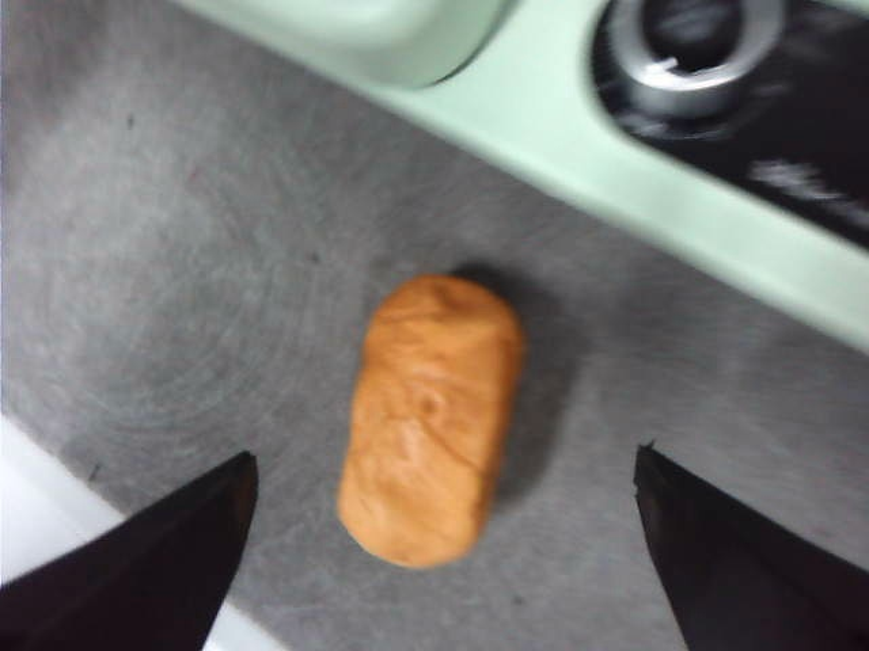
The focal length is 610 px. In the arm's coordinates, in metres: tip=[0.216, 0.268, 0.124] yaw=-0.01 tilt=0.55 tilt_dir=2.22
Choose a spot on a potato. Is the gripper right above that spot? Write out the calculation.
Potato: pixel (432, 419)
Spot straight below the gripper: (546, 422)
Error right in the image: about -0.024 m
Error up in the image: about 0.004 m
Image right, in the arm's axes = (cos(yaw), sin(yaw)) = (cos(-0.01), sin(-0.01)) = (1.000, -0.010)
Image up, in the arm's axes = (-sin(yaw), cos(yaw)) = (0.010, 1.000)
Move = error right * image right + error up * image up = -0.024 * (1.000, -0.010) + 0.004 * (0.010, 1.000) = (-0.024, 0.004) m
Target = tip + move = (0.216, 0.268) + (-0.024, 0.004) = (0.192, 0.272) m
Distance to move = sqrt((-0.024)^2 + 0.004^2) = 0.024 m
Lined up (within 0.02 m)? 0.024 >= 0.02, so no
